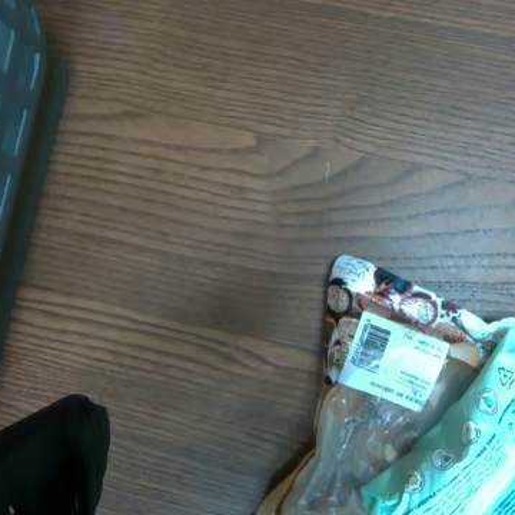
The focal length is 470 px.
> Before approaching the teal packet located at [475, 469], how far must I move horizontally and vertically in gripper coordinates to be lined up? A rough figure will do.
To line the gripper up with the teal packet located at [475, 469] in its own frame, it should move 7 centimeters to the right and 12 centimeters down.
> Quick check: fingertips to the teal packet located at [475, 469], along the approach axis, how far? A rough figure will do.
In the pointing direction, the distance still to close between the jaws and the teal packet located at [475, 469] is 8 centimeters.
